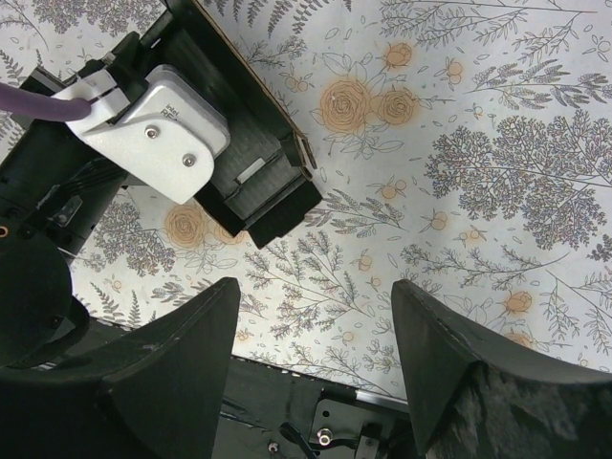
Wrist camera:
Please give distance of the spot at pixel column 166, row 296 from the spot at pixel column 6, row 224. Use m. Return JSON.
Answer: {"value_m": 0.238}
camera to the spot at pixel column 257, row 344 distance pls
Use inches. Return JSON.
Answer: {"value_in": 14.8}
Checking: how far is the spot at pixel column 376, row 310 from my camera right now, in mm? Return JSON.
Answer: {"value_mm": 353}
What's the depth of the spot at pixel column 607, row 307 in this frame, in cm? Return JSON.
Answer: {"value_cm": 32.0}
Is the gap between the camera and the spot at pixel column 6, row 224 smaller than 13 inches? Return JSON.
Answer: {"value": true}
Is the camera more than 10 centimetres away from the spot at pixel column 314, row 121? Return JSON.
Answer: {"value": true}
